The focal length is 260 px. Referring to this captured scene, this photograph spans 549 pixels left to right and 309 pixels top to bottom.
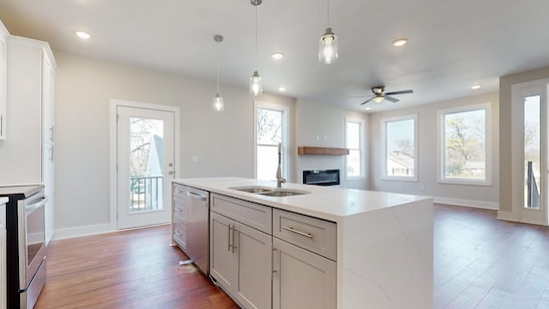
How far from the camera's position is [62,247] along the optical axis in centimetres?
304

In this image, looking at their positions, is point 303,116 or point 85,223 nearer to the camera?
point 85,223

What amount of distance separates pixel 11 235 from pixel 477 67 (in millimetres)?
6151

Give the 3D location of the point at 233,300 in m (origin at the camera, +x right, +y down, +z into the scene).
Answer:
(-0.32, 1.14, 1.96)

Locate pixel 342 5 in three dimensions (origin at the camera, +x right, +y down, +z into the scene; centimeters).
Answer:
(66, -146, 264)

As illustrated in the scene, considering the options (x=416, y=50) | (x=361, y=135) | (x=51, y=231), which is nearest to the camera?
(x=51, y=231)

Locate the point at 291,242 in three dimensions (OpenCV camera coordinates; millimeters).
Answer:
(87, 470, 1377)

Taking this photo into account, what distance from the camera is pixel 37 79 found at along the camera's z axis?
2.64 m

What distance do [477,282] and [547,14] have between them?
285cm

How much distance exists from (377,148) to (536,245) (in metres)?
4.98

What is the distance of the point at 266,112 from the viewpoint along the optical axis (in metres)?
5.99

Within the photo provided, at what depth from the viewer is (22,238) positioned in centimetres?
158

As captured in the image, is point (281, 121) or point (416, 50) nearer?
point (416, 50)

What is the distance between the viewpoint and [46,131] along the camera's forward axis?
9.27ft

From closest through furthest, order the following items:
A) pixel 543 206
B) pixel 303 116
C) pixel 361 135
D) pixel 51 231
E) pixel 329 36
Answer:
1. pixel 329 36
2. pixel 51 231
3. pixel 543 206
4. pixel 303 116
5. pixel 361 135

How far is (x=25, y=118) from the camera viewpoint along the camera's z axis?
2.56 meters

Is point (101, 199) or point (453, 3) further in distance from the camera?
point (101, 199)

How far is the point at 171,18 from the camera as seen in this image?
2.76m

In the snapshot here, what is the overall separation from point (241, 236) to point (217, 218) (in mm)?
409

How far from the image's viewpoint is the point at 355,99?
261 inches

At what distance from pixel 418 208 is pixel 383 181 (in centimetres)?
710

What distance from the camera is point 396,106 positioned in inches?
300

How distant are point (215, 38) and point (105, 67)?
6.32 feet
